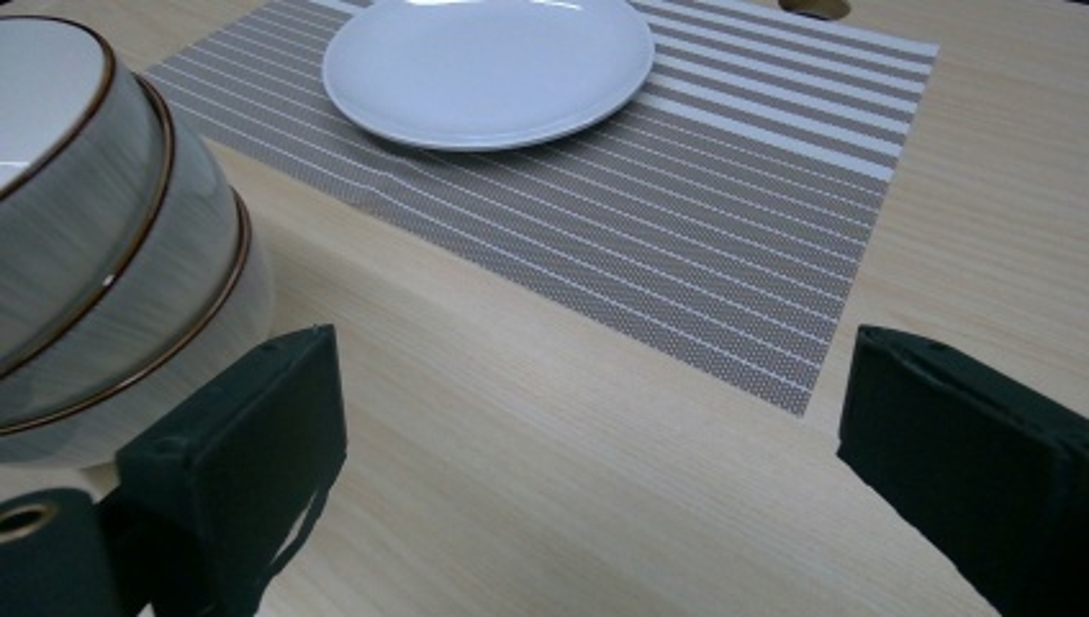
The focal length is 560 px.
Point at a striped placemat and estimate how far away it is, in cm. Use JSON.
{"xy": [681, 219], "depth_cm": 27.3}
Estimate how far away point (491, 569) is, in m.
0.181
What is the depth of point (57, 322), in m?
0.133
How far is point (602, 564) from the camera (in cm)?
18.1
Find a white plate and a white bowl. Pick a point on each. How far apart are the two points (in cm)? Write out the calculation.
White plate: at (450, 73), depth ≈ 34.7 cm
White bowl: at (73, 438), depth ≈ 15.8 cm
Gap in the image plane ≈ 19.8 cm
Depth gap = 34.7 - 15.8 = 18.9 cm
Distance = sqrt(gap in the image plane^2 + depth gap^2) = sqrt(19.8^2 + 18.9^2) = 27.4 cm
